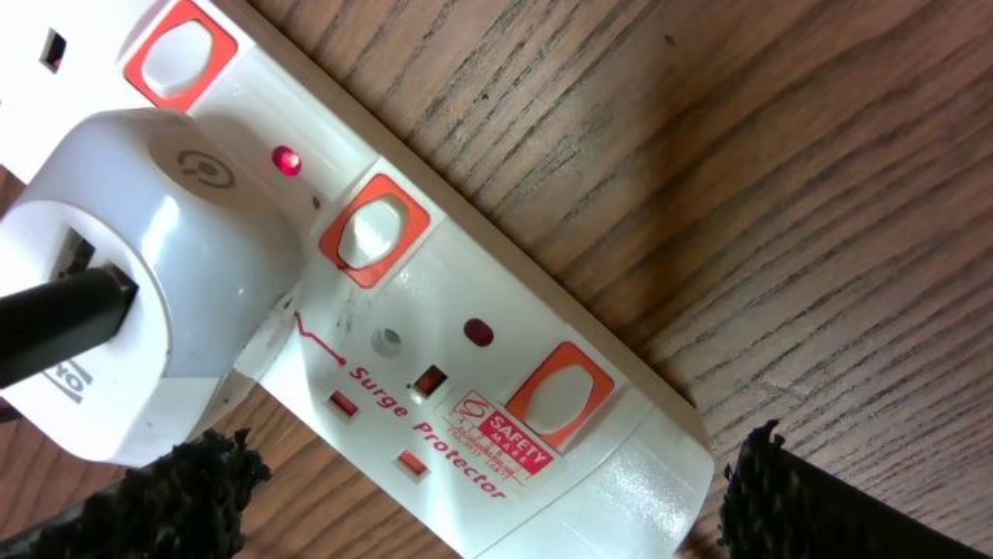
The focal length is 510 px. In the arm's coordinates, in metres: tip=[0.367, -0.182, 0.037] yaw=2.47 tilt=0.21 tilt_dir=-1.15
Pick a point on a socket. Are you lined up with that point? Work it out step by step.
Socket: pixel (467, 357)
Spot straight below the gripper: (508, 404)
Error right in the picture ≈ -0.009 m
Error up in the picture ≈ 0.010 m
Picture right, in the arm's axes = (cos(yaw), sin(yaw)) = (cos(2.47), sin(2.47)) = (-0.783, 0.622)
Picture up, in the arm's axes = (-sin(yaw), cos(yaw)) = (-0.622, -0.783)
Move = error right · picture right + error up · picture up = -0.009 · (-0.783, 0.622) + 0.010 · (-0.622, -0.783) = (0.001, -0.013) m
Goal = tip + move = (0.367, -0.182) + (0.001, -0.013) = (0.368, -0.195) m
Length of the move = √(0.001² + (-0.013)²) = 0.013 m
Lined up (within 0.02 m)? 0.013 < 0.02, so yes
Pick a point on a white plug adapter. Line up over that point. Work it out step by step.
White plug adapter: pixel (141, 295)
Spot straight below the gripper: (508, 404)
Error right in the picture ≈ -0.054 m
Error up in the picture ≈ 0.035 m
Picture right, in the arm's axes = (cos(yaw), sin(yaw)) = (cos(2.47), sin(2.47)) = (-0.783, 0.622)
Picture up, in the arm's axes = (-sin(yaw), cos(yaw)) = (-0.622, -0.783)
Move = error right · picture right + error up · picture up = -0.054 · (-0.783, 0.622) + 0.035 · (-0.622, -0.783) = (0.021, -0.061) m
Goal = tip + move = (0.367, -0.182) + (0.021, -0.061) = (0.388, -0.243) m
Length of the move = √(0.021² + (-0.061)²) = 0.065 m
Lined up already (within 0.02 m)? 0.065 ≥ 0.02, so no
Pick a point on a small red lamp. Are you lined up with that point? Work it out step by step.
Small red lamp: pixel (287, 160)
Spot straight below the gripper: (508, 404)
Error right in the picture ≈ -0.048 m
Error up in the picture ≈ 0.052 m
Picture right, in the arm's axes = (cos(yaw), sin(yaw)) = (cos(2.47), sin(2.47)) = (-0.783, 0.622)
Picture up, in the arm's axes = (-sin(yaw), cos(yaw)) = (-0.622, -0.783)
Move = error right · picture right + error up · picture up = -0.048 · (-0.783, 0.622) + 0.052 · (-0.622, -0.783) = (0.005, -0.071) m
Goal = tip + move = (0.367, -0.182) + (0.005, -0.071) = (0.372, -0.253) m
Length of the move = √(0.005² + (-0.071)²) = 0.071 m
Lined up (within 0.02 m)? 0.071 ≥ 0.02, so no
